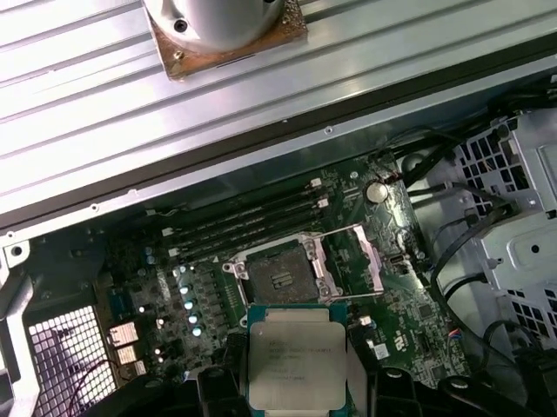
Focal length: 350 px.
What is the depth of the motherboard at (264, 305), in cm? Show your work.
Real span ≈ 27.9 cm
Edge pixels: (136, 338), (429, 263)
Span in the image = √((429 − 136)² + (338 − 263)²) = 302 px
Depth = focal length × real span ÷ span in the image = 350 × 27.9 ÷ 302 = 32.3 cm
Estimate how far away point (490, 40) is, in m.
0.355
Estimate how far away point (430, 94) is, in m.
0.192
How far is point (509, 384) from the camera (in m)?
0.321
